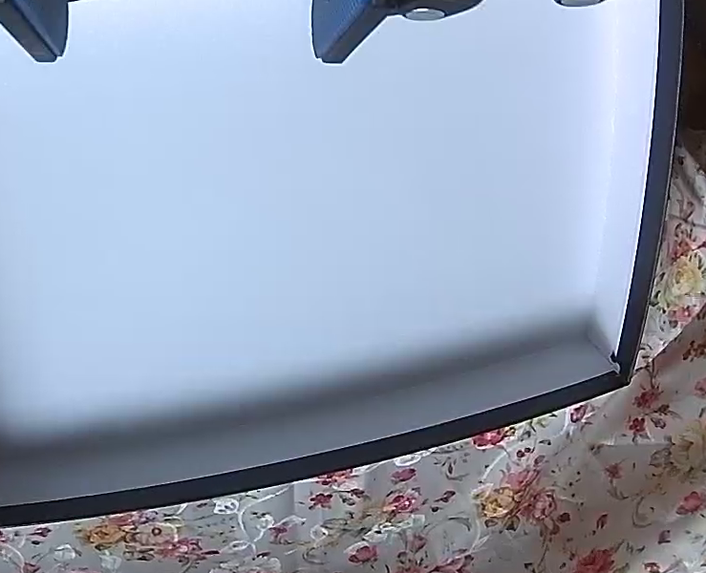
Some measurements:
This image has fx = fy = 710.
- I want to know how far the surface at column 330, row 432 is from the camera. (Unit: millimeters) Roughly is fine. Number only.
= 323
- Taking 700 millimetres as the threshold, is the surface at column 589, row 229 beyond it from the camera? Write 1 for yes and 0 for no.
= 0
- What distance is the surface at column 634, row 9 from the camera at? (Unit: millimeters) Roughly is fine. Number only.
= 269
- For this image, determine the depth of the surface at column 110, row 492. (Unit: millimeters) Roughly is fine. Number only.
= 292
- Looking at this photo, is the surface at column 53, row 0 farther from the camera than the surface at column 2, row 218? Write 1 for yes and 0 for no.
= 0
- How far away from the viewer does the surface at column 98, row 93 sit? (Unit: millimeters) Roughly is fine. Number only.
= 231
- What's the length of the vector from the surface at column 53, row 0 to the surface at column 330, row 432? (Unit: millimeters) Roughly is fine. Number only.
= 246
